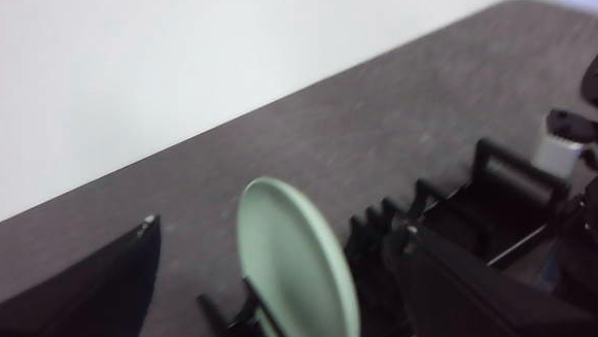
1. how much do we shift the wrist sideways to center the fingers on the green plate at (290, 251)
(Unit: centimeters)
right: 1.4 centimeters
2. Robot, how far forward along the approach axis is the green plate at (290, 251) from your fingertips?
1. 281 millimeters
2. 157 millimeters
1. 281 millimeters
